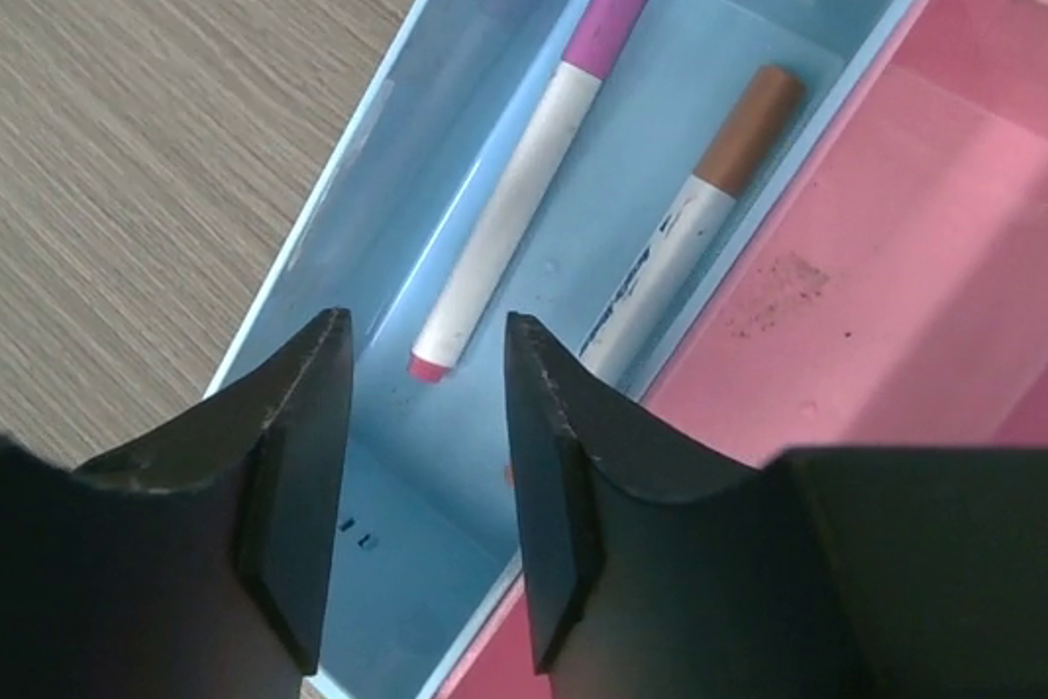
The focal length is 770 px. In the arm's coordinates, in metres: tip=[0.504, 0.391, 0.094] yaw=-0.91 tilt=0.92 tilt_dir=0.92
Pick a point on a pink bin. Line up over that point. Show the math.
Pink bin: at (890, 311)
Spot straight below the gripper: (507, 302)
Error right in the image ≈ 0.093 m
Error up in the image ≈ 0.001 m
Image right, in the arm's axes = (cos(yaw), sin(yaw)) = (cos(-0.91), sin(-0.91)) = (0.614, -0.790)
Image up, in the arm's axes = (-sin(yaw), cos(yaw)) = (0.790, 0.614)
Move = error right × image right + error up × image up = 0.093 × (0.614, -0.790) + 0.001 × (0.790, 0.614) = (0.058, -0.073) m
Target = tip + move = (0.504, 0.391) + (0.058, -0.073) = (0.562, 0.318) m
Distance to move = √(0.058² + (-0.073)²) = 0.093 m
Lined up already (within 0.02 m)? 0.093 ≥ 0.02, so no
